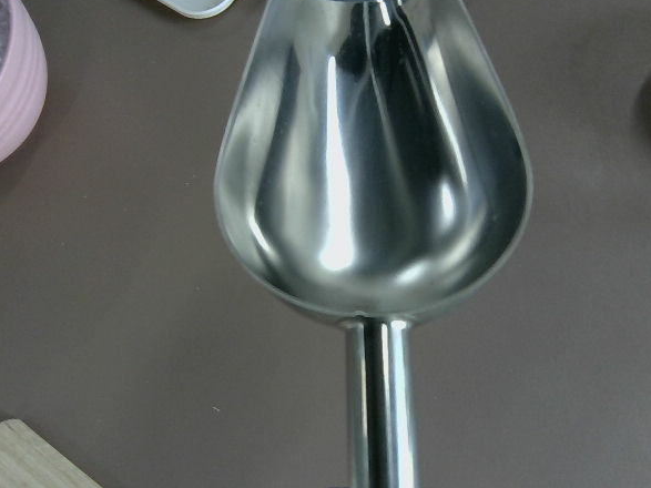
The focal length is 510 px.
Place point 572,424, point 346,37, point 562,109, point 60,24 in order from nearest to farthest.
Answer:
1. point 346,37
2. point 572,424
3. point 562,109
4. point 60,24

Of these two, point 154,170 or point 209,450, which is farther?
point 154,170

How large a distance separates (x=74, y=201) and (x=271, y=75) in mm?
329

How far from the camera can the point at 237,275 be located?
0.40 m

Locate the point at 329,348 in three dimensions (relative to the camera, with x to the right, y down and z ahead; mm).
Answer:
(3, 77, 378)

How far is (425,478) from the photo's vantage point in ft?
1.14

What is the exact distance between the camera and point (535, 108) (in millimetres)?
400

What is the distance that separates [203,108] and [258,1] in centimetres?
11.2

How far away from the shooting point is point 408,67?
166 millimetres

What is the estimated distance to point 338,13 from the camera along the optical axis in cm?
17.0

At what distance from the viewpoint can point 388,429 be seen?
11.3cm

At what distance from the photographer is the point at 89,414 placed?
1.283ft

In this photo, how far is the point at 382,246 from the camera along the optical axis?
0.510ft

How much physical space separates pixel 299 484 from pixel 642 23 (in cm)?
44.2

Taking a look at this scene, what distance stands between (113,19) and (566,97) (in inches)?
15.87

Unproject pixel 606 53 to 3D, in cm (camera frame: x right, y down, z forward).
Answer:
(22.4, -15.2, 40.2)

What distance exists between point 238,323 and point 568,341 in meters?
0.24

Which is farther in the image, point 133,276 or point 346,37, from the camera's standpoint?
point 133,276

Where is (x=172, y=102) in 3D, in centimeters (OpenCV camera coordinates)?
(-13.2, -12.3, 44.6)

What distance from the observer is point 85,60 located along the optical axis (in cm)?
46.8

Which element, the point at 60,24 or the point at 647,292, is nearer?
the point at 647,292

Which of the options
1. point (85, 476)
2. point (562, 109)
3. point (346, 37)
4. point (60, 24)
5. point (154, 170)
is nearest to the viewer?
point (346, 37)

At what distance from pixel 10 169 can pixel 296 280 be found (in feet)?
1.33
